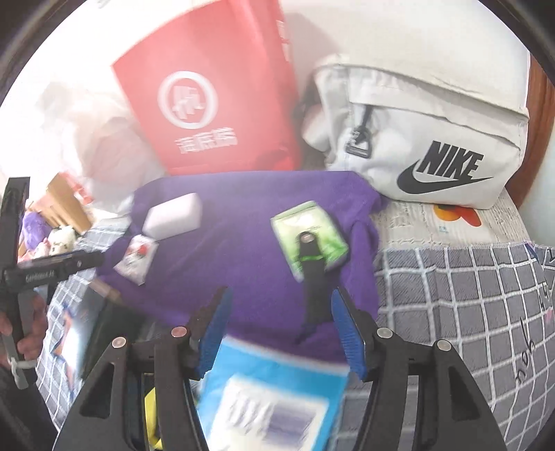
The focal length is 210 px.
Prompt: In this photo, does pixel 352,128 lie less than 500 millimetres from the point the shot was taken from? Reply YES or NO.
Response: YES.

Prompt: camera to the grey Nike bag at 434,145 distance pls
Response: I'd say 175 millimetres.

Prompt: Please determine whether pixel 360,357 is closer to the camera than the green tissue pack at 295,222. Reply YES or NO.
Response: YES.

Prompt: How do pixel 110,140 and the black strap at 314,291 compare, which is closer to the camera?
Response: It looks like the black strap at 314,291 is nearer.

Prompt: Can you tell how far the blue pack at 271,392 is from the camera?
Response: 103 millimetres or so.

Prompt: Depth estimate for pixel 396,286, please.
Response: It's roughly 184 millimetres from the lens.

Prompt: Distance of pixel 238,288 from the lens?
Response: 214 millimetres from the camera.

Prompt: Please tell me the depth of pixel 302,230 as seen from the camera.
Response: Around 216 millimetres.

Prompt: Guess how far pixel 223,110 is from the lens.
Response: About 217 millimetres.

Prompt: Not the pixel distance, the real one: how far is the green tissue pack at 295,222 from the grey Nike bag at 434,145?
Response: Close to 181 millimetres.

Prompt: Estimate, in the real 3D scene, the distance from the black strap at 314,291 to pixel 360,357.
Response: 112 millimetres or so.

